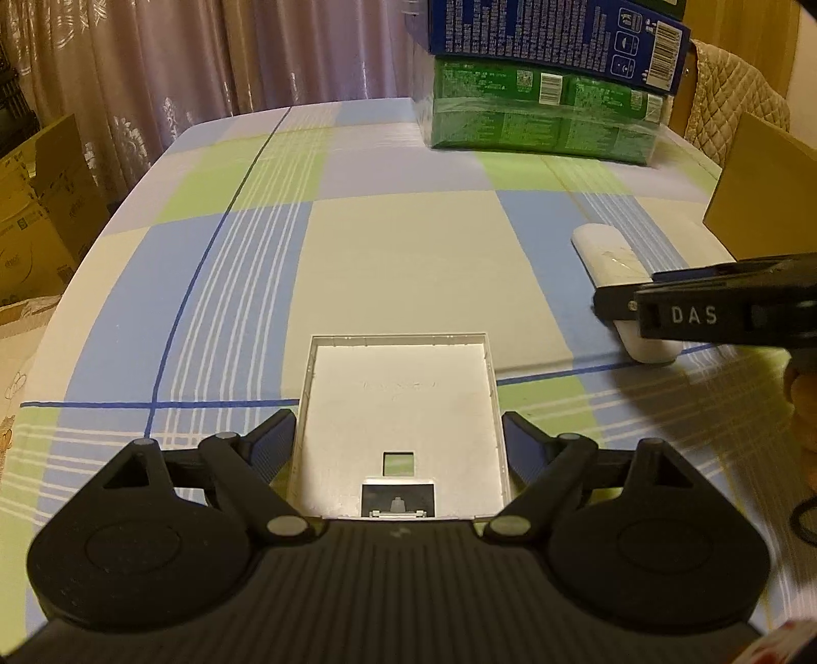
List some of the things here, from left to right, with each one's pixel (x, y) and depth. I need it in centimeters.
- green box: [484, 104]; 30.1 cm
- blue box: [628, 43]; 24.1 cm

